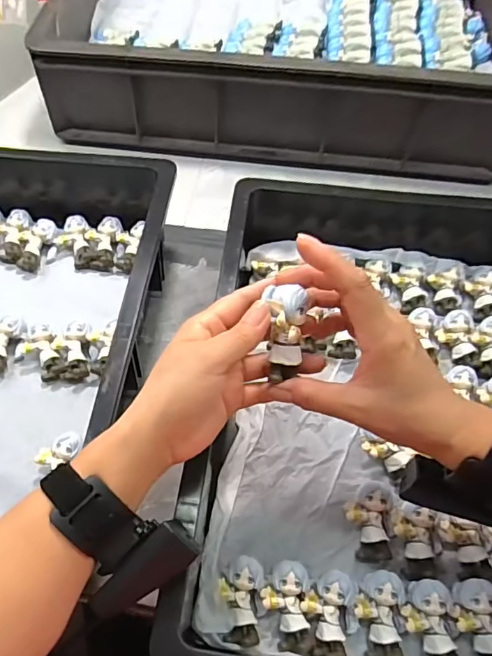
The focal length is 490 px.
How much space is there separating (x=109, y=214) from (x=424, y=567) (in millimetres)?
453

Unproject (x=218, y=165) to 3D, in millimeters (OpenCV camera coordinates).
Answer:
(-38, -196, 661)

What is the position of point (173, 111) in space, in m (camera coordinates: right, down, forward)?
(-0.088, -0.244, 0.620)

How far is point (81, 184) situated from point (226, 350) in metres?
0.390

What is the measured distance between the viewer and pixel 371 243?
56.9 cm

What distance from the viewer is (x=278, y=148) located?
0.649 m

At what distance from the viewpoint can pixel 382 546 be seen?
1.201 feet

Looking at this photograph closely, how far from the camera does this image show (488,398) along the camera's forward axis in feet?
1.448

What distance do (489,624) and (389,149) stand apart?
1.654 feet

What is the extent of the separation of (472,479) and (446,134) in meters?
0.431

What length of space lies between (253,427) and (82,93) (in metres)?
0.445

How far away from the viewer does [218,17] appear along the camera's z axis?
2.466 ft

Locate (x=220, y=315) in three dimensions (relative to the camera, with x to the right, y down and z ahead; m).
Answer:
(-0.017, -0.005, 0.310)

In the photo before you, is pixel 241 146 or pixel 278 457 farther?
pixel 241 146

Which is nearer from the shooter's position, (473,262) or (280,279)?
(280,279)

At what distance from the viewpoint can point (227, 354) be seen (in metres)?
0.283

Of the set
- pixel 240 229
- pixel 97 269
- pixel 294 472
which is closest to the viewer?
pixel 294 472

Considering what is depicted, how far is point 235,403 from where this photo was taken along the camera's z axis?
0.325 meters

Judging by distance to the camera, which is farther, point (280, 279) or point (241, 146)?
point (241, 146)

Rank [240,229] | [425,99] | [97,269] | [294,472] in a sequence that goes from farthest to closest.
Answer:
[425,99]
[97,269]
[240,229]
[294,472]

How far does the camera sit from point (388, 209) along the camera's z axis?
558 mm

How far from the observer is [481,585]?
33.9 centimetres

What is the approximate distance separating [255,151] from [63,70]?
0.768 ft
